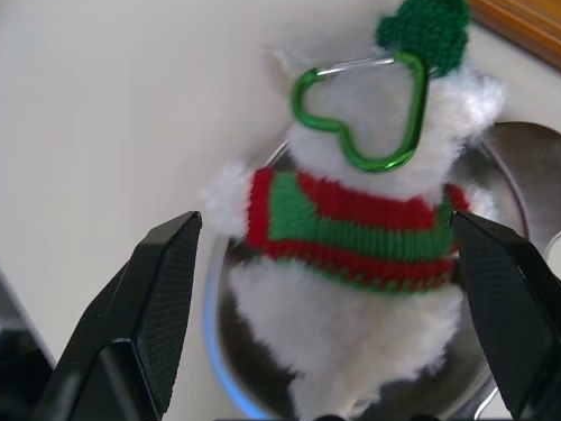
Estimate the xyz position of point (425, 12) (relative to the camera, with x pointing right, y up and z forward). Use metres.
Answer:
(0.048, 0.065, 0.144)

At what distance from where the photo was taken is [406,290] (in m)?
0.143

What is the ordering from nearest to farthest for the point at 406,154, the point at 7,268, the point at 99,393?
the point at 99,393
the point at 406,154
the point at 7,268

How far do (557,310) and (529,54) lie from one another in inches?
6.94

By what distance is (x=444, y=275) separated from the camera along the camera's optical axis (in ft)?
0.478

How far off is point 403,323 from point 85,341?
106 mm

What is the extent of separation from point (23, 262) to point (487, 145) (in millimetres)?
255

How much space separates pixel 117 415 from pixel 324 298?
0.096m

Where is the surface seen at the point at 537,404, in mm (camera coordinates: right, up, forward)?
(43, -33, 73)

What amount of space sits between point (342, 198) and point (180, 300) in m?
0.077

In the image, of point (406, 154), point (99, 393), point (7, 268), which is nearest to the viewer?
point (99, 393)

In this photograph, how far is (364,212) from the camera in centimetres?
14.8

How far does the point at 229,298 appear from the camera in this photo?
0.194 meters

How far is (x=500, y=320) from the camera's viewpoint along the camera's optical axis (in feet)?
0.276

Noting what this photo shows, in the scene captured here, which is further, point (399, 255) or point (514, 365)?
point (399, 255)

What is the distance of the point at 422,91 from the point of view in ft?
0.454

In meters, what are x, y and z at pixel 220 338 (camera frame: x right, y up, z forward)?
(-0.026, -0.055, 0.191)

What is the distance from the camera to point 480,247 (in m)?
0.095

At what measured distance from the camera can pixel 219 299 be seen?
7.71 inches

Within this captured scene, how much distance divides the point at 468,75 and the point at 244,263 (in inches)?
4.28

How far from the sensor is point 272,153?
22.9cm

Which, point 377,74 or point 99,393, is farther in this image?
point 377,74

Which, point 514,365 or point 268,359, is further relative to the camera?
point 268,359
